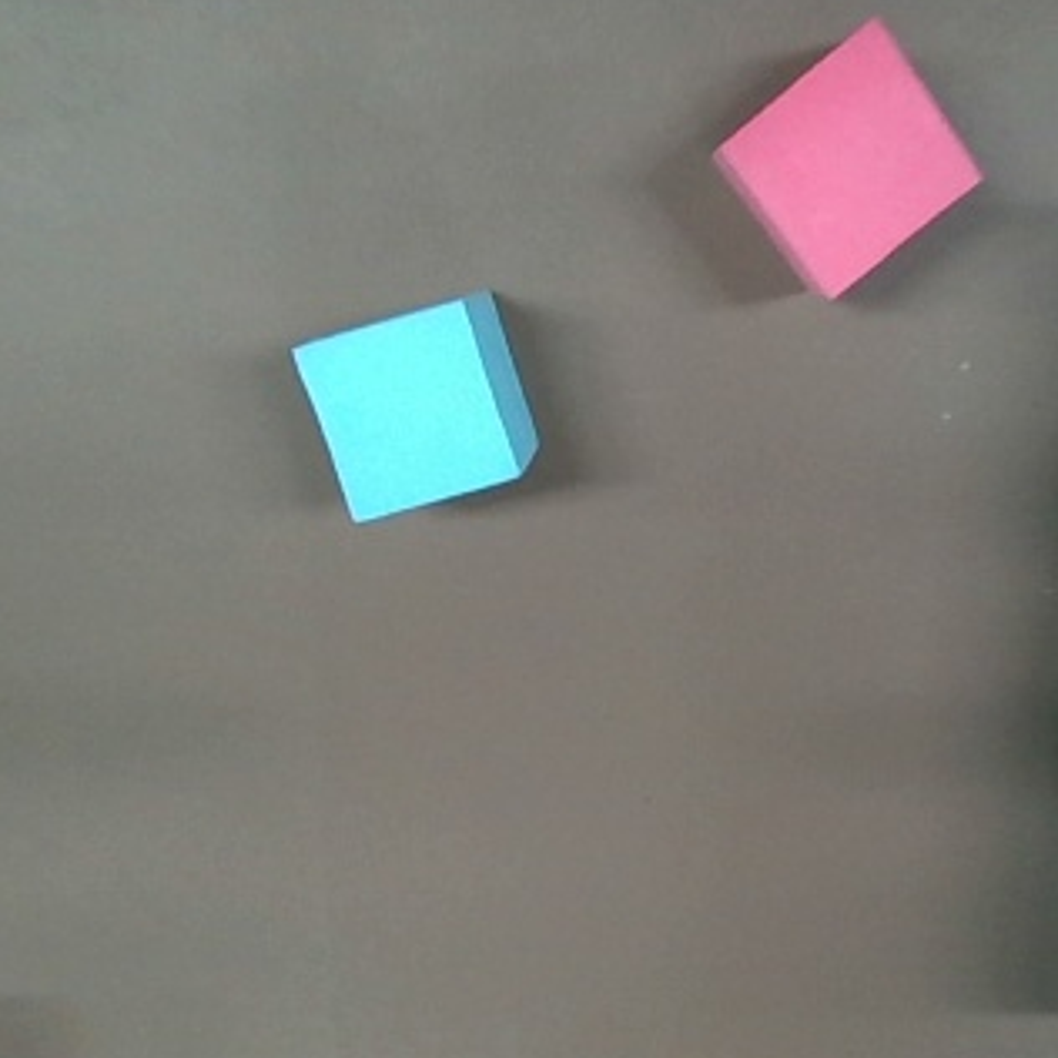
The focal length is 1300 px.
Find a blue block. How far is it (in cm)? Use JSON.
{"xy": [420, 400], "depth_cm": 41.8}
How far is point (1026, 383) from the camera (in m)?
0.48
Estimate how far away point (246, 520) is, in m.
0.49
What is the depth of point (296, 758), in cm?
52.5
